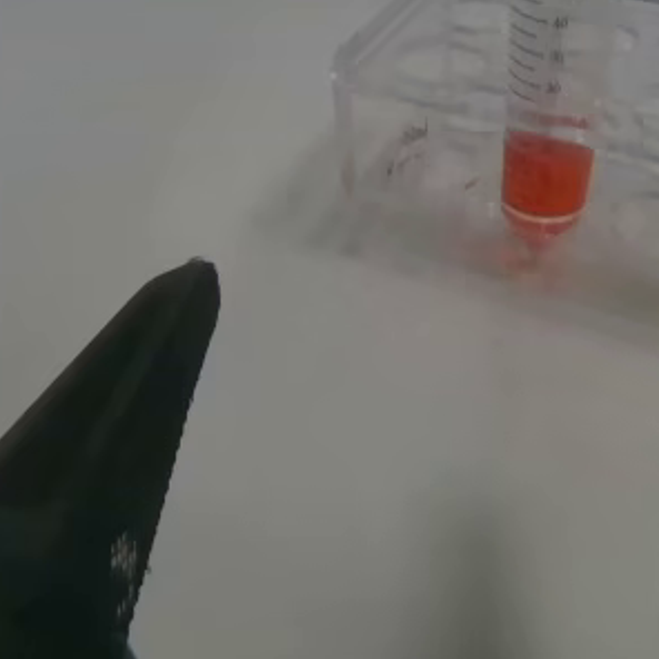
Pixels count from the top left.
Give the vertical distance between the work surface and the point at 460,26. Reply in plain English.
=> Its height is 0.0 inches.
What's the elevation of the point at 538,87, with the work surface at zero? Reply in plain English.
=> It's 2.8 inches up.
